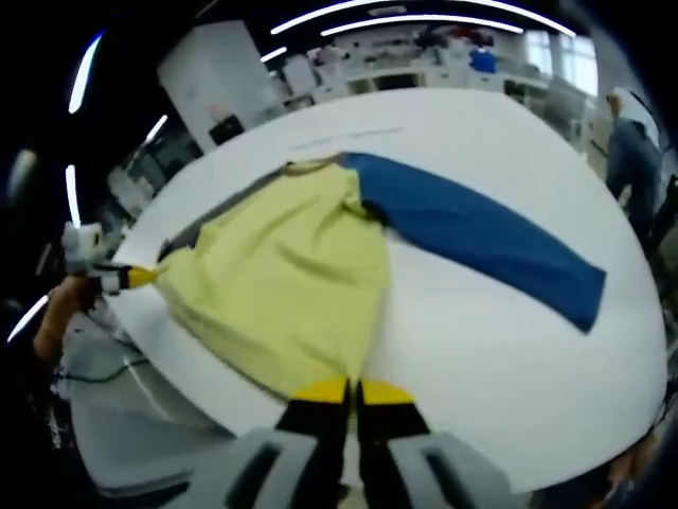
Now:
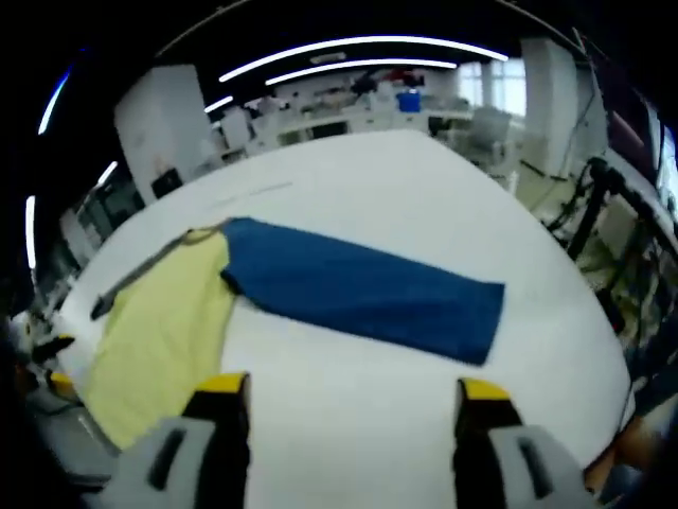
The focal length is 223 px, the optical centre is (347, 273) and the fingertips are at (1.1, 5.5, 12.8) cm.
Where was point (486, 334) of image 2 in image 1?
[591, 307]
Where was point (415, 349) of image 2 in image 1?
[542, 303]
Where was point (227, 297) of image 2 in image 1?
[373, 226]
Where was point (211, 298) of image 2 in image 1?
[349, 225]
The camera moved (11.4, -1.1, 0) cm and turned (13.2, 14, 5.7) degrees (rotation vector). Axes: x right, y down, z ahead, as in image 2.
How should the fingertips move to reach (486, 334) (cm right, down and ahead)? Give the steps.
Match in image 1: (591, 307)
Lens distortion: too large to triangulate
Depth by eye ~ 15.1 cm
Right of the camera ~ 11.3 cm
Down from the camera ~ 4.9 cm
From the fingertips = (right, down, depth) - fingertips = (11.3, 4.9, 15.1) - (1.1, 5.5, 12.8) = (10.2, -0.6, 2.3) cm
Between the fingers? no
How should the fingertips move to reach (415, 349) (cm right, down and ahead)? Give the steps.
Match in image 1: (542, 303)
Lens distortion: too large to triangulate
Depth by eye ~ 15.9 cm
Right of the camera ~ 5.2 cm
Down from the camera ~ 5.8 cm
From the fingertips = (right, down, depth) - fingertips = (5.2, 5.8, 15.9) - (1.1, 5.5, 12.8) = (4.1, 0.3, 3.1) cm
Between the fingers? no
